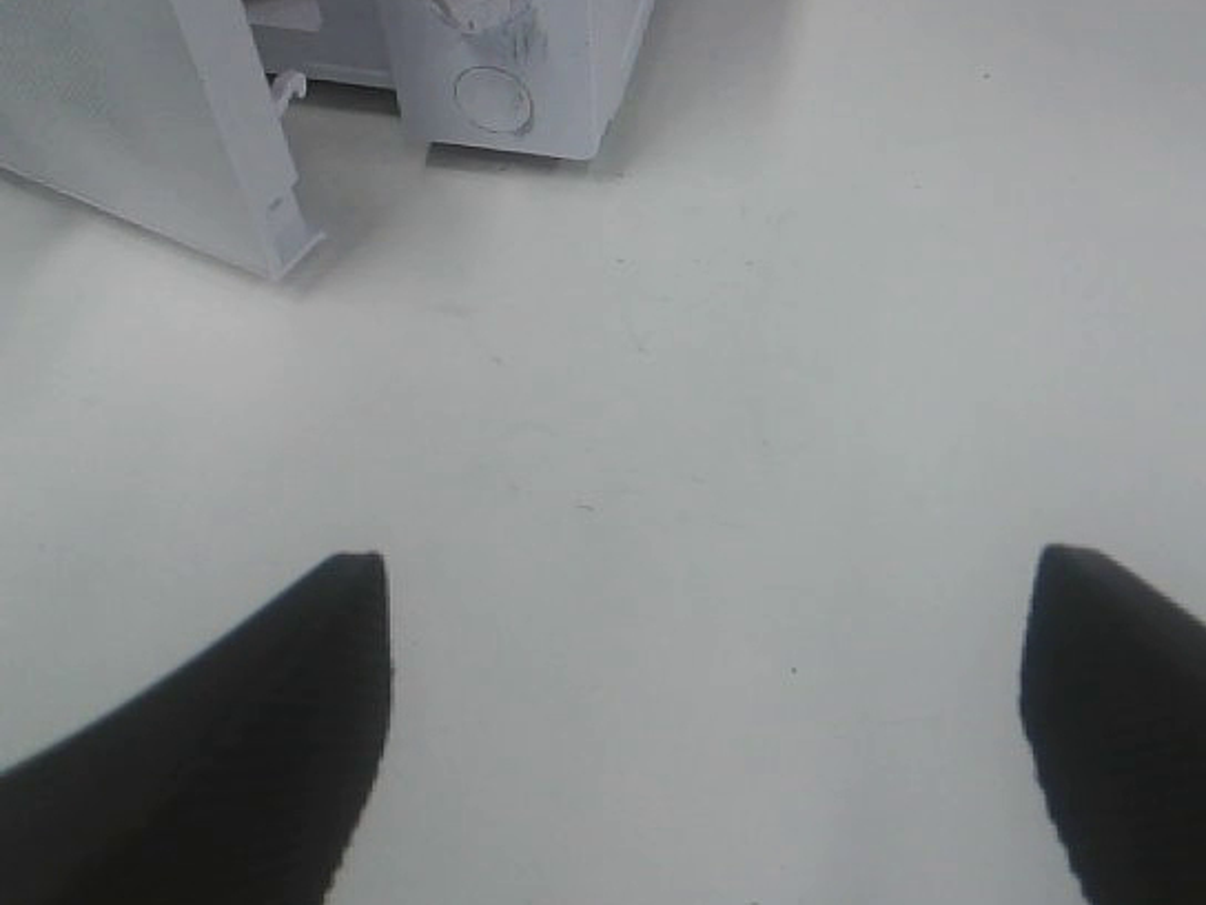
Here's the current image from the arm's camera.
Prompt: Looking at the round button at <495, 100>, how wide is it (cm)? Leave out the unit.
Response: 3.4

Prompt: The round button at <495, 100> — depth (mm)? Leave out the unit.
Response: 501

